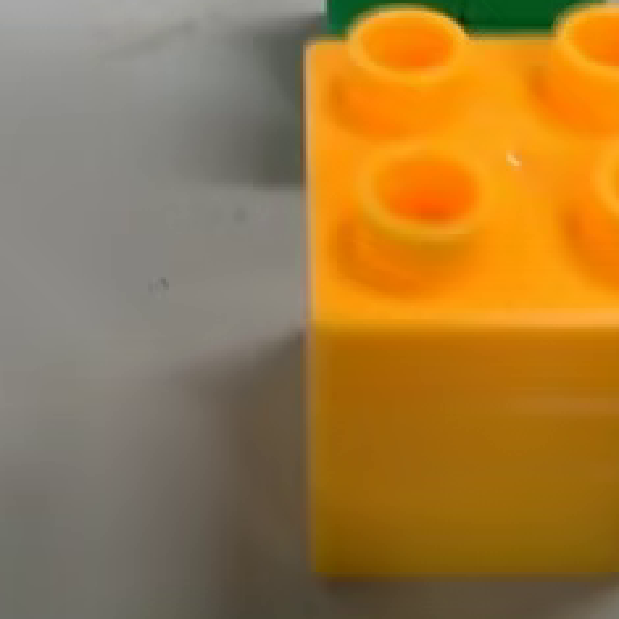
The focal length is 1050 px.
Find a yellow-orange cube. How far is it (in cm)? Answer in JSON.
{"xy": [549, 309], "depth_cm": 6.8}
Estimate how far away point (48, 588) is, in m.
0.100
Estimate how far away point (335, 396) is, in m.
0.075
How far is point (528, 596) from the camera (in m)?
0.097
